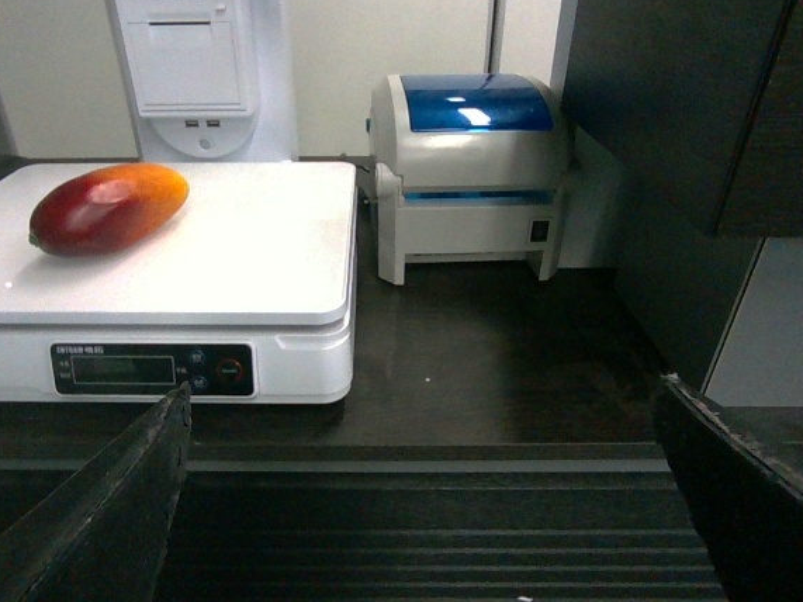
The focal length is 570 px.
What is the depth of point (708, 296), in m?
0.383
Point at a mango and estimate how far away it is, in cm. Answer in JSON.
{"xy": [107, 206], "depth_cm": 39.1}
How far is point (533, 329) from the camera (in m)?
0.488
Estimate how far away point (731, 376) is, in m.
0.387
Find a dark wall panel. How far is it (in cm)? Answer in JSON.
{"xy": [691, 138], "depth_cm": 29.6}
